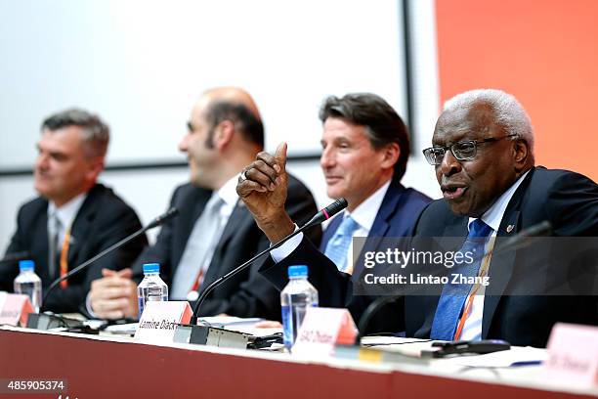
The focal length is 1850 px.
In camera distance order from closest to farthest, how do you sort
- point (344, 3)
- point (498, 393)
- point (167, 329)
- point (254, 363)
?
point (498, 393) < point (254, 363) < point (167, 329) < point (344, 3)

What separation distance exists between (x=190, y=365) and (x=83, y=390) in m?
0.62

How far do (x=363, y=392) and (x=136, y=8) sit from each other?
7456mm

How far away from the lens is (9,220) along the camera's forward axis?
11.9 meters

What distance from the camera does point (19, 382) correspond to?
5.15 m

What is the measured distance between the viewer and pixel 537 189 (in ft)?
16.3

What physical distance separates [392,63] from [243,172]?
131 inches

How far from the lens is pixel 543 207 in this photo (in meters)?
4.87

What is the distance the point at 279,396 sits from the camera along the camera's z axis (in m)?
3.71

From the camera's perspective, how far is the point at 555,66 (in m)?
7.10

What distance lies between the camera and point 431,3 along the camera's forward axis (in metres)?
8.23

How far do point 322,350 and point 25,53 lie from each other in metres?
8.11

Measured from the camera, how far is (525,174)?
17.1ft

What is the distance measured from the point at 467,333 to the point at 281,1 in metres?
4.60

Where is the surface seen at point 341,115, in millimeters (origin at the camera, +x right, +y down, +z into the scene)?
(164, -322, 7141)

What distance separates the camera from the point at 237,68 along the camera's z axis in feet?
31.9

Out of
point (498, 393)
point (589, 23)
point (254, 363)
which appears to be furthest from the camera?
point (589, 23)

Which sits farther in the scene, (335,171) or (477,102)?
(335,171)

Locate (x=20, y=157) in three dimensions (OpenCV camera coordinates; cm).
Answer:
(-176, -26, 1169)

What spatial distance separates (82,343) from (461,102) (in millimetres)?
1324

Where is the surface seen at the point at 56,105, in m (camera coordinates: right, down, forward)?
(-1.48, -0.58, 11.31)

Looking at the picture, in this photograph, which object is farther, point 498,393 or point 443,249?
point 443,249

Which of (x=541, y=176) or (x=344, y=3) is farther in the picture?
(x=344, y=3)
